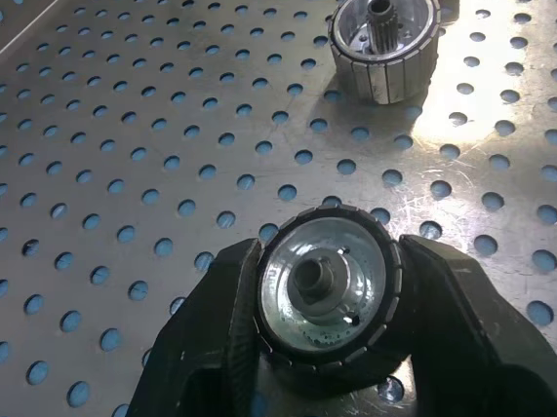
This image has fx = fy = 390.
Q: depth of the metal roller at <328, 293>
Answer in cm.
A: 9.3cm.
Q: In this picture, how far from the camera is the spot at pixel <389, 75>? Answer in cm.
A: 13.4cm.
Q: Who is nearer to the camera, the spot at pixel <311, 225> or the spot at pixel <221, 58>?
A: The spot at pixel <311, 225>.
Q: please estimate depth for the spot at pixel <521, 288>
Answer in cm.
A: 10.2cm.
